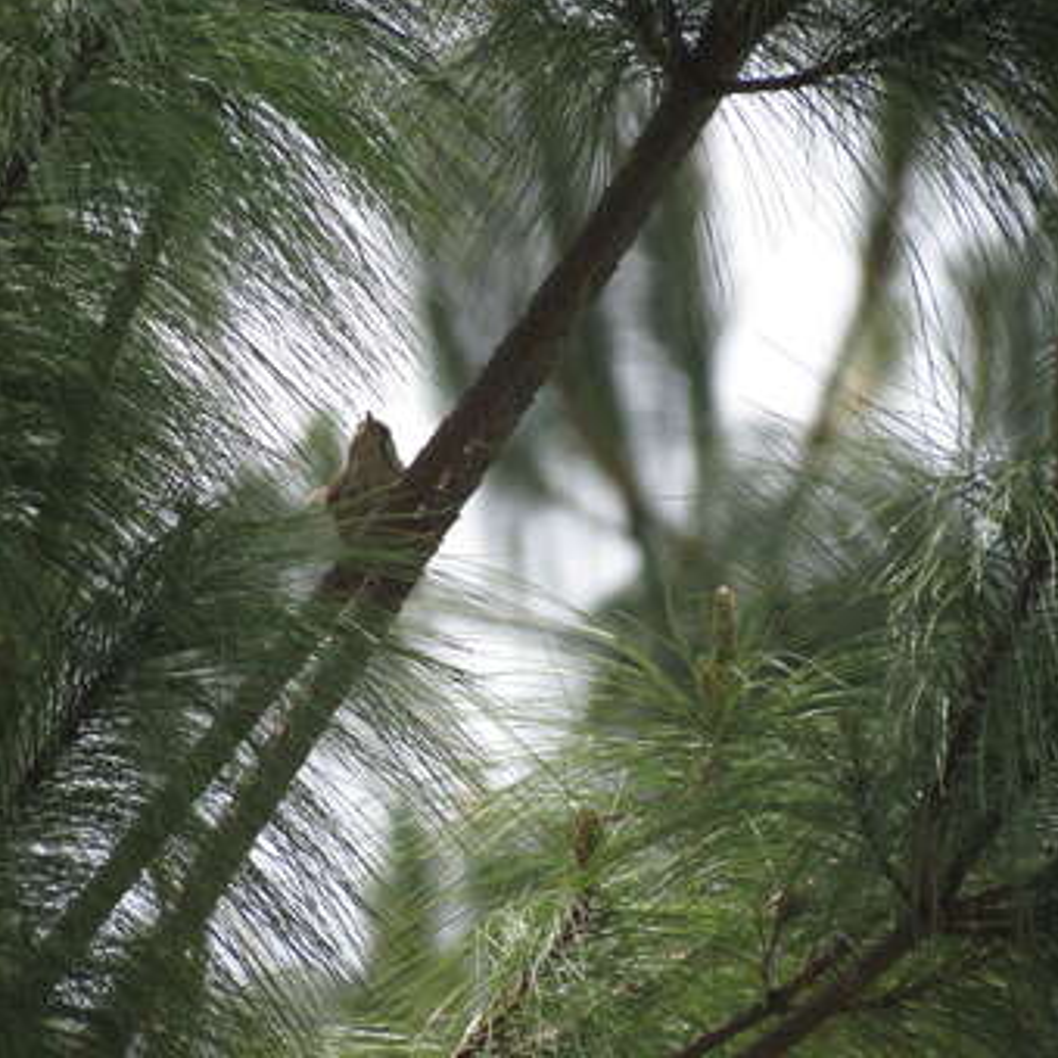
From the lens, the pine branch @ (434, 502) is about 316.1 cm away.
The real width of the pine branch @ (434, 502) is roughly 4.3 cm.
